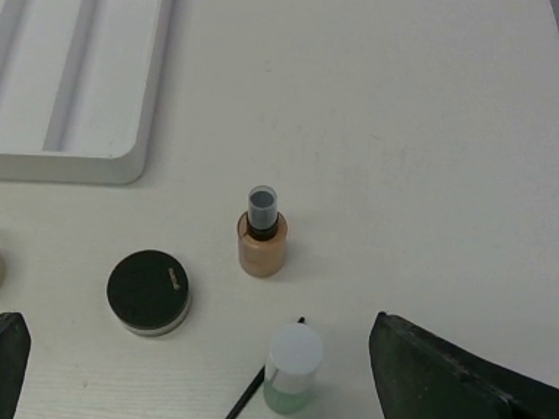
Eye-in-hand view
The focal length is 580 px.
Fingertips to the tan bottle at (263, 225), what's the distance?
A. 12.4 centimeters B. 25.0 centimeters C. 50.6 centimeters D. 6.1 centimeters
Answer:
B.
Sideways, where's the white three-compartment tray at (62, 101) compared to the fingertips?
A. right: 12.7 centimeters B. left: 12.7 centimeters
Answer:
B.
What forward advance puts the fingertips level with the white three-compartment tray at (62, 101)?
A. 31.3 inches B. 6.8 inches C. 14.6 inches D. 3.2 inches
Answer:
C.
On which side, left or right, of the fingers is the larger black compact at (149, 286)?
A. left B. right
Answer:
A.
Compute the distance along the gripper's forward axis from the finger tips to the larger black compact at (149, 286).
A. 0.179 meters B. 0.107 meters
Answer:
A.
